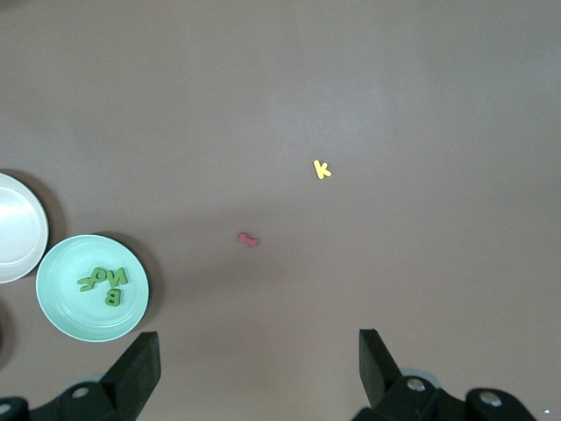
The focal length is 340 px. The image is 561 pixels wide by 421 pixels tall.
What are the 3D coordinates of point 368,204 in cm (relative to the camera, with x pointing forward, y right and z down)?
(60.5, 15.4, -1.3)

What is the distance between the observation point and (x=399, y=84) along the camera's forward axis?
1.888ft

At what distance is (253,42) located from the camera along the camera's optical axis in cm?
56.3

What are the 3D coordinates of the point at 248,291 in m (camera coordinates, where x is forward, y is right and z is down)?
(0.627, -0.062, 0.147)

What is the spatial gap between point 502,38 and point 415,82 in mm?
161

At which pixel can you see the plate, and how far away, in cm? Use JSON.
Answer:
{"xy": [62, 319], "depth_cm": 61.1}

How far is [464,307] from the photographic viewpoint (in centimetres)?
63.6

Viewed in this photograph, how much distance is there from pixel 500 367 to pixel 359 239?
1.260 ft

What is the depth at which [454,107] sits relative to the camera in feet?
1.908

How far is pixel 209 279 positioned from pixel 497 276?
53.4cm

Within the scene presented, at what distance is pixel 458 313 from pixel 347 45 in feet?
1.731

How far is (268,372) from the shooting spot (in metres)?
0.651

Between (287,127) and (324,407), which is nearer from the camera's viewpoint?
(287,127)

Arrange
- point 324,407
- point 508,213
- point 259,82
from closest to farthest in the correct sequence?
point 259,82 < point 508,213 < point 324,407

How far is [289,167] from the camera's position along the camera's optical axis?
23.39 inches

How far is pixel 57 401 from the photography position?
100 millimetres

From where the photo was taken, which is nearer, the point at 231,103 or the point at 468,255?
the point at 231,103

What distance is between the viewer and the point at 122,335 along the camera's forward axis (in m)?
0.605

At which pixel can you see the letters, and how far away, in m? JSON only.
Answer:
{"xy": [111, 274], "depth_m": 0.608}
